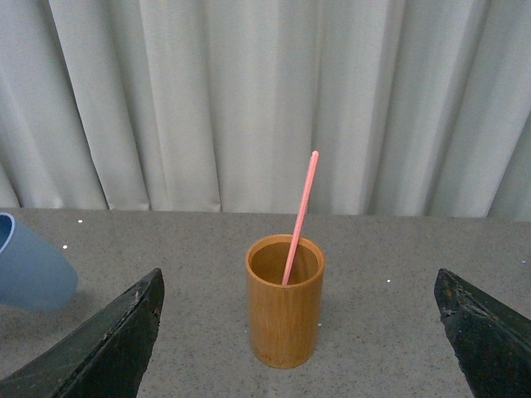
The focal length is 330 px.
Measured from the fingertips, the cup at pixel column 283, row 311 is 23.8 cm away.
